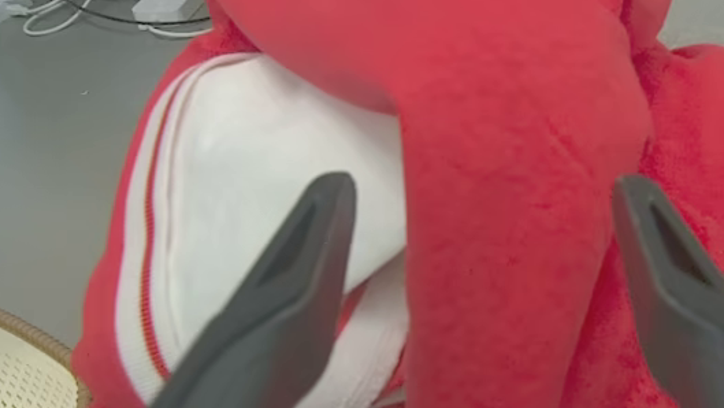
the spot at pixel [179, 253] distance from the spot at pixel [460, 232] (centimeters): 8.2
the spot at pixel [274, 393] camera distance (centimeters): 7.9
Euclidean distance the spot at pixel [28, 73] to the spot at pixel [300, 173] (centimeters): 133.5
range to the spot at pixel [179, 253] (centimeters): 17.6
the spot at pixel [211, 389] depth value (centimeters): 7.5
line length the spot at pixel [300, 37] to the spot at pixel [274, 393] (centimeters): 9.7
the spot at pixel [28, 73] camera depth (centimeters): 133.9
